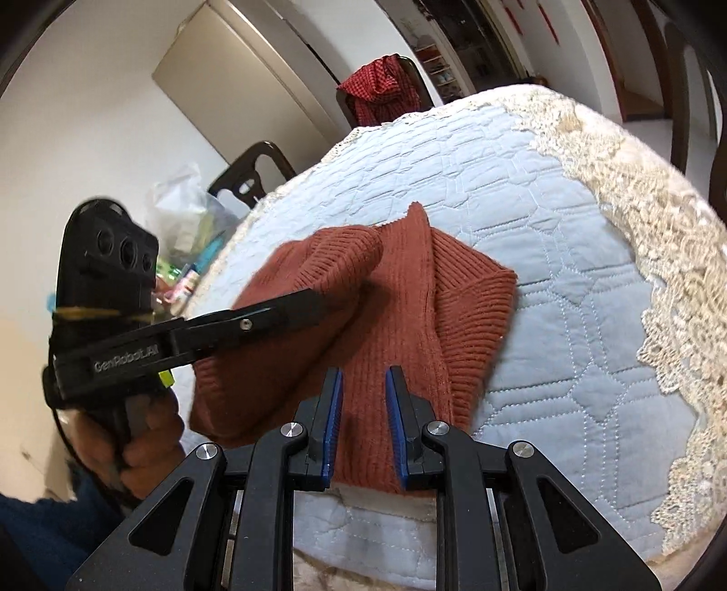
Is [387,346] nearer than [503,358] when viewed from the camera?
No

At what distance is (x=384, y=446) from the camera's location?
0.363 ft

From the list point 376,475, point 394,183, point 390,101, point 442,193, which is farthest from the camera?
point 390,101

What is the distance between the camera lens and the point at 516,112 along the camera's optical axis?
0.878ft

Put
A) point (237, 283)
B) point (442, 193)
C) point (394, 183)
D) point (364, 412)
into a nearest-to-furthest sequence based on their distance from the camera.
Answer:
point (364, 412), point (442, 193), point (394, 183), point (237, 283)

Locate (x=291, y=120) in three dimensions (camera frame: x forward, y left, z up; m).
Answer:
(1.014, 0.307, 0.824)

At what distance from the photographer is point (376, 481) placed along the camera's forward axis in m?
0.10

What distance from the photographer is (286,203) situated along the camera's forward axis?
53.9 cm

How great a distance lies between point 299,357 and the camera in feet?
0.49

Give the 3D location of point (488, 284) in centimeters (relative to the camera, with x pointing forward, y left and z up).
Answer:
(13.8, -6.8, 1.2)

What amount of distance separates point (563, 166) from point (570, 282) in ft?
0.43

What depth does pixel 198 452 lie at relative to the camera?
62 mm

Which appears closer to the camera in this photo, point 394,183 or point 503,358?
point 503,358

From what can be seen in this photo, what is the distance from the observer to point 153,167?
87.4 centimetres

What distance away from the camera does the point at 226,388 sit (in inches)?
5.17

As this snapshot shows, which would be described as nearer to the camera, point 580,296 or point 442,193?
point 580,296

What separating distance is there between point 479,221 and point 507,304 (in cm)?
9.1

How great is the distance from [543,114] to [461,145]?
4.92 inches

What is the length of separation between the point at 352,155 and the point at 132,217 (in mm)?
937

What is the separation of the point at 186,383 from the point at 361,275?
0.29m

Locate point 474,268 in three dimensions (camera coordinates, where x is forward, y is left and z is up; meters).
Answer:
(0.150, -0.065, 0.022)

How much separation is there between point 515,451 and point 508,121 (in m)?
0.37

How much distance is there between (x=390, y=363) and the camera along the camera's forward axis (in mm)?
137
